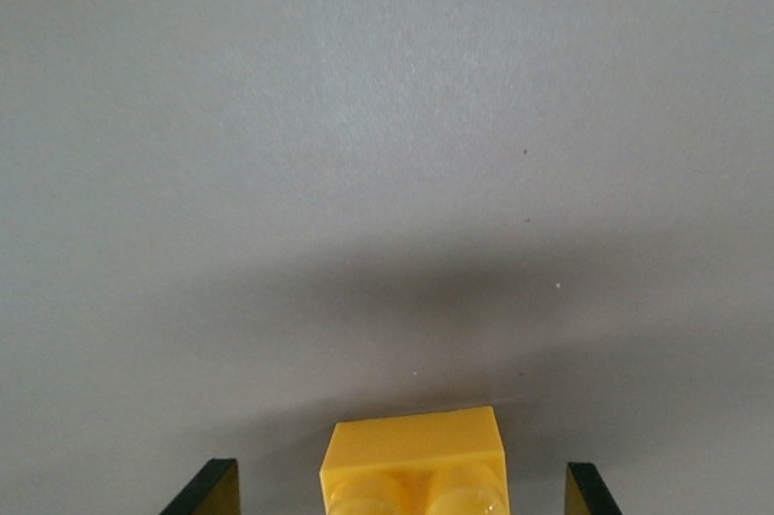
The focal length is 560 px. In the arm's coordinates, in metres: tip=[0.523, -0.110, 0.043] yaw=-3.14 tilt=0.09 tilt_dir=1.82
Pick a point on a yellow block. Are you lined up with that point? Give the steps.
Yellow block: at (404, 479)
Going straight down, the gripper lands at: (409, 399)
Offset right in the picture ≈ -0.001 m
Offset up in the picture ≈ -0.014 m
Picture right, in the arm's axes = (cos(yaw), sin(yaw)) = (cos(-3.14), sin(-3.14)) = (-1.000, -0.002)
Picture up, in the arm's axes = (-sin(yaw), cos(yaw)) = (0.002, -1.000)
Move = offset right * picture right + offset up * picture up = -0.001 * (-1.000, -0.002) + (-0.014) * (0.002, -1.000) = (0.001, 0.014) m
Target = tip + move = (0.523, -0.110) + (0.001, 0.014) = (0.524, -0.096) m
Length of the move = sqrt(0.001^2 + 0.014^2) = 0.014 m
Lined up (within 0.02 m)? 0.014 < 0.02, so yes
